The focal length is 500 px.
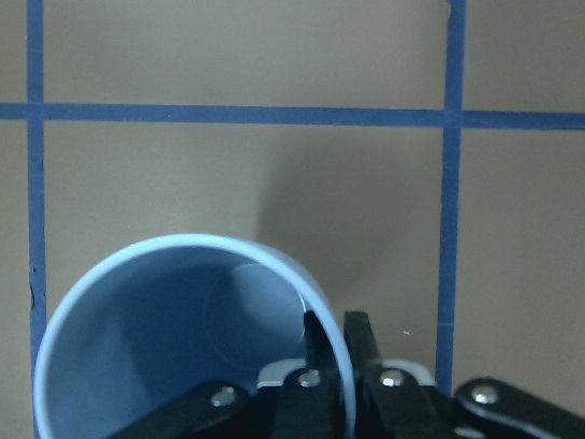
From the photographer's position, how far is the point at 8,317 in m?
0.313

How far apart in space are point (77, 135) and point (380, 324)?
21.2 centimetres

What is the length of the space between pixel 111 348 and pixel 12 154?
0.189 m

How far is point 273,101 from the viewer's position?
0.291 m

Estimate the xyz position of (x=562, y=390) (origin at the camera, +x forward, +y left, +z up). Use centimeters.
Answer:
(29.2, -16.0, -10.1)

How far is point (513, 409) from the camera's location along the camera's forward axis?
100 mm

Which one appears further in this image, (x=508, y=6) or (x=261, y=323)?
(x=508, y=6)

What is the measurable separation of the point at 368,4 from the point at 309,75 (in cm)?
5.1

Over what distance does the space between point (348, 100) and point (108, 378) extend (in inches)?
7.64

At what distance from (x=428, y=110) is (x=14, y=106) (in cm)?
24.4

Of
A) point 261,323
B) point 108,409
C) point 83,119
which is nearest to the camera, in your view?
point 108,409

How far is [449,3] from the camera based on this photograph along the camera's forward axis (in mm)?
279

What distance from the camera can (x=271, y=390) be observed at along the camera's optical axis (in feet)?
0.373

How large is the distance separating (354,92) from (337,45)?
0.093ft

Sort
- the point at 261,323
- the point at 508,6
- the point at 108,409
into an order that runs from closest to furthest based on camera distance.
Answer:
the point at 108,409
the point at 261,323
the point at 508,6

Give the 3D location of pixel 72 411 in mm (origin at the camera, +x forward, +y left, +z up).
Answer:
(150, 65, -57)

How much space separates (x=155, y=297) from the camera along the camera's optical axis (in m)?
0.196

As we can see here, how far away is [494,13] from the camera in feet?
0.912

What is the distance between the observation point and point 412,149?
28.8cm

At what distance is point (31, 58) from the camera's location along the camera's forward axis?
11.75 inches

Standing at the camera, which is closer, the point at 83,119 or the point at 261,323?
the point at 261,323

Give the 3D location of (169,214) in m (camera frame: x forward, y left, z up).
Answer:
(0.301, 0.073, 0.003)

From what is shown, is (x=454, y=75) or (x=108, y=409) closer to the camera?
(x=108, y=409)
